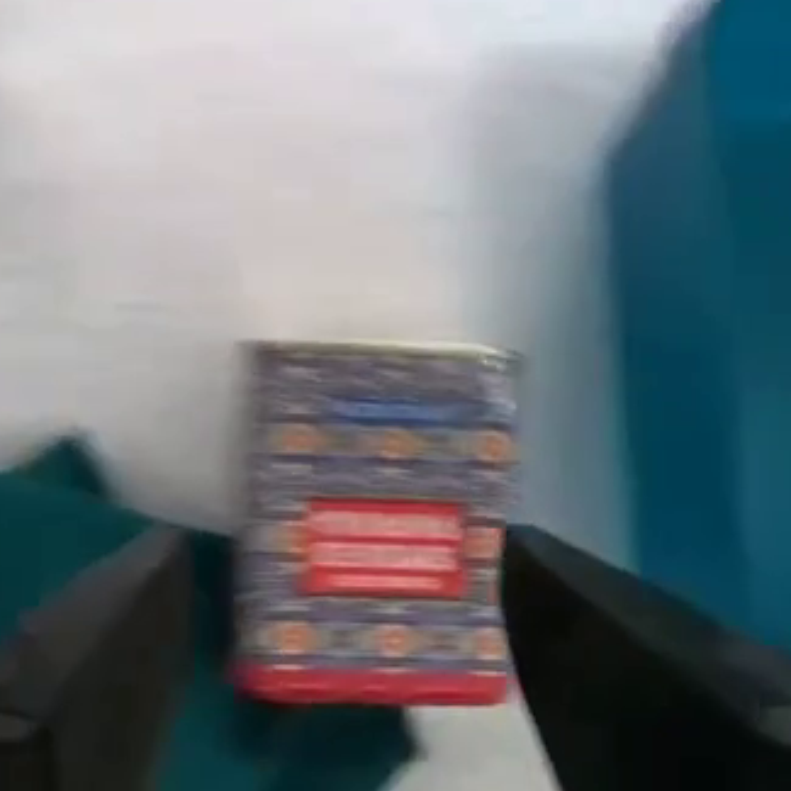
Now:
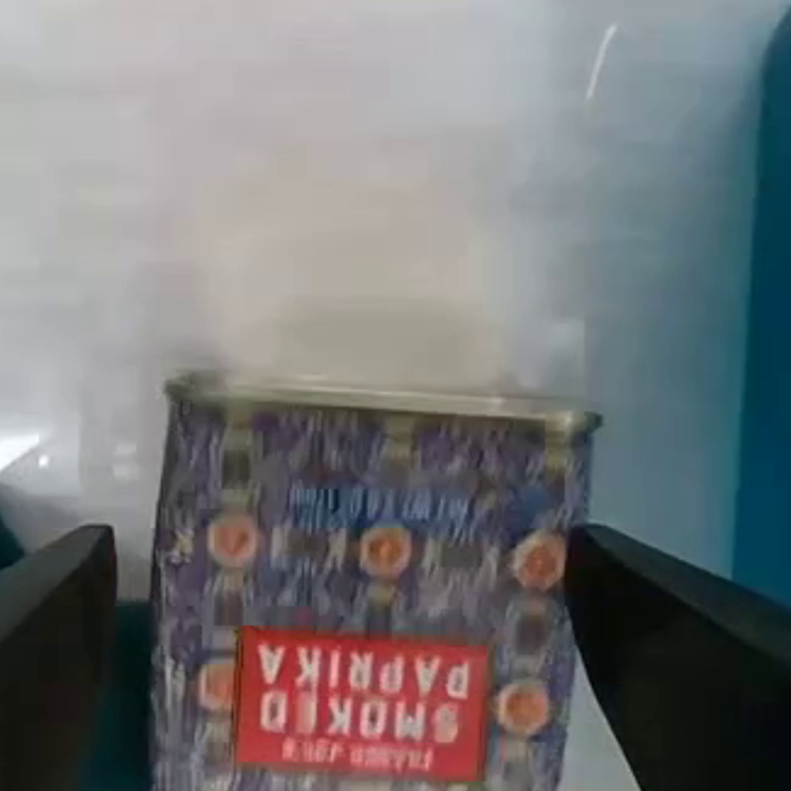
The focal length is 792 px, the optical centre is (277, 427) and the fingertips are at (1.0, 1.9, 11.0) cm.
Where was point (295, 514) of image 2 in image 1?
[337, 420]
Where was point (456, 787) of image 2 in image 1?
[449, 600]
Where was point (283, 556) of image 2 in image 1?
[331, 448]
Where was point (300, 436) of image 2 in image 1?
[336, 370]
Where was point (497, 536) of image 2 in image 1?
[463, 430]
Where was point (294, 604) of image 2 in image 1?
[340, 480]
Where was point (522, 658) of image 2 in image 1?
[484, 510]
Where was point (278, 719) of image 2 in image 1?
[334, 558]
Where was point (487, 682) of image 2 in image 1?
[465, 528]
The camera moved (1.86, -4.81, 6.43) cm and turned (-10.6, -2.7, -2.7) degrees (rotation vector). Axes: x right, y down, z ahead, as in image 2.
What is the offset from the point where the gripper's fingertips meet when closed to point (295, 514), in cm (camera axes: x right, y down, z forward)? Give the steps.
In image 1: (337, 420)
Lens distortion: small
Without the rotation = (337, 420) rotated by (10.6, 2.7, 2.7) degrees = (380, 275)
Parallax in y = 275 - 514 = -239 px
Pixels from centre = 275 - 427 = -152 px
Depth = (focal length * move down - pixels from centre * move ahead) / parallax = (792 * (-4.81) - (-152) * 6.43) / (-239) = (-3809.52 - (-977.36)) / (-239) = -2832.16 / (-239) = 11.9 cm
Right of the camera = (x - centre x) * depth / focal length = (295 - 277) * 11.9 / 792 = 0.3 cm
Down from the camera = (y - centre y) * depth / focal length = (514 - 427) * 11.9 / 792 = 1.3 cm
From the fingertips = (right, down, depth) - fingertips = (0.3, 1.3, 11.9) - (1.0, 1.9, 11.0) = (-0.7, -0.6, 0.9) cm
Between the fingers? maybe
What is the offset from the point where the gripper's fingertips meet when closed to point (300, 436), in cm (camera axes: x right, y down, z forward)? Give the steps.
In image 1: (336, 370)
Lens distortion: small
Without the rotation = (336, 370) rotated by (10.6, 2.7, 2.7) degrees = (382, 222)
Parallax in y = 222 - 436 = -214 px
Pixels from centre = 222 - 427 = -205 px
Depth = (focal length * move down - pixels from centre * move ahead) / parallax = (792 * (-4.81) - (-205) * 6.43) / (-214) = (-3809.52 - (-1318.15)) / (-214) = -2491.37 / (-214) = 11.6 cm
Right of the camera = (x - centre x) * depth / focal length = (300 - 277) * 11.6 / 792 = 0.3 cm
Down from the camera = (y - centre y) * depth / focal length = (436 - 427) * 11.6 / 792 = 0.1 cm
From the fingertips = (right, down, depth) - fingertips = (0.3, 0.1, 11.6) - (1.0, 1.9, 11.0) = (-0.7, -1.8, 0.6) cm
Between the fingers? maybe
